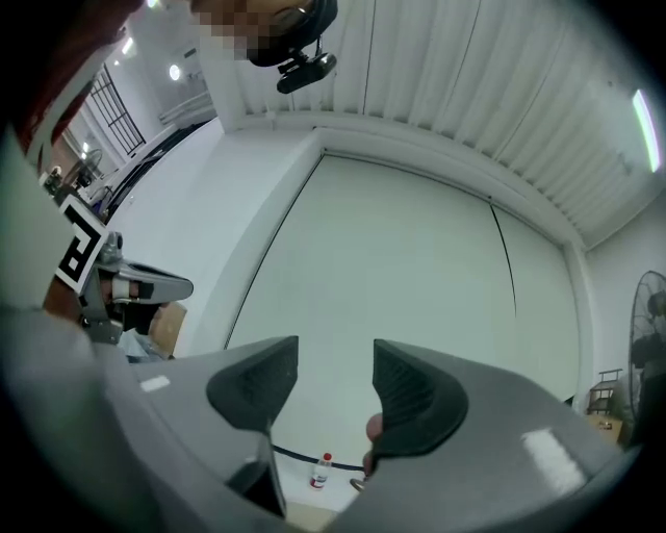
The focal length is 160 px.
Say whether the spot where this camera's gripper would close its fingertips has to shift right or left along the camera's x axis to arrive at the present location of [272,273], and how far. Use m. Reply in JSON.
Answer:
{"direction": "left", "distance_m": 0.331}

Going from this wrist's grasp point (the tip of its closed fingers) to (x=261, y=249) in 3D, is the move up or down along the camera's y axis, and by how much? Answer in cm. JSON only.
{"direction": "up", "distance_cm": 12.6}

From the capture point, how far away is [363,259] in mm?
841

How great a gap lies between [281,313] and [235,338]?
28.1 cm

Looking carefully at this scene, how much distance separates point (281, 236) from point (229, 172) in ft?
2.221

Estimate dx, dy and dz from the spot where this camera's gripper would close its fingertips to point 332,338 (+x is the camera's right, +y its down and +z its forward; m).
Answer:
(-0.003, 0.300, 0.572)

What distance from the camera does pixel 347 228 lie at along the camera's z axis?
3.046ft

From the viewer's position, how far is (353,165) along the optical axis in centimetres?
121.5

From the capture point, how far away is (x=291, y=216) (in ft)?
3.200

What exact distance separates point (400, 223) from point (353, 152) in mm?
843

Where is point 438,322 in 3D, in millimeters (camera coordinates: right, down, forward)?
(536, 310, 693)

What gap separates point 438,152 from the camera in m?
1.039

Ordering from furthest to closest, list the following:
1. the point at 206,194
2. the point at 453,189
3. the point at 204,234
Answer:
the point at 453,189, the point at 206,194, the point at 204,234

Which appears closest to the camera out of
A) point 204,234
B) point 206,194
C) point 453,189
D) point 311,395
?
point 311,395

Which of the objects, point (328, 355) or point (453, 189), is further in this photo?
point (453, 189)

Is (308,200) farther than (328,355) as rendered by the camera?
Yes

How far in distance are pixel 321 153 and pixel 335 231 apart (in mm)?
892

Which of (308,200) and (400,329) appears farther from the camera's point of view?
(308,200)

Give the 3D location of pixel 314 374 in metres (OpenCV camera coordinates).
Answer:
(-0.089, 0.503, 0.613)

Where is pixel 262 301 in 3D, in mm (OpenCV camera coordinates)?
(-368, 202, 751)

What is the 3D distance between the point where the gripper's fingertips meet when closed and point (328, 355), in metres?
0.656

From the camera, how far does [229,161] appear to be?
99.7 centimetres

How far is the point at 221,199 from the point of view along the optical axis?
2.640 feet

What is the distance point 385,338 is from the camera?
66.9 centimetres

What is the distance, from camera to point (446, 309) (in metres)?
0.718

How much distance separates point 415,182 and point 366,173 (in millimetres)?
416

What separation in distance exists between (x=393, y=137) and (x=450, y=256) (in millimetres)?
1079
